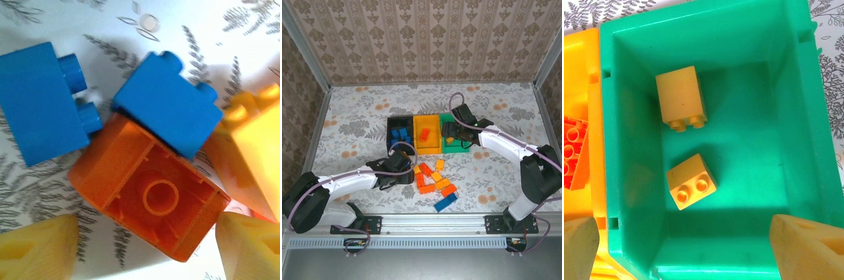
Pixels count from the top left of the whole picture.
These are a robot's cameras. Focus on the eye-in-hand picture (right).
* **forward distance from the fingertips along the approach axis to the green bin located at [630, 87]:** 8 cm
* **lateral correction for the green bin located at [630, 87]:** Left
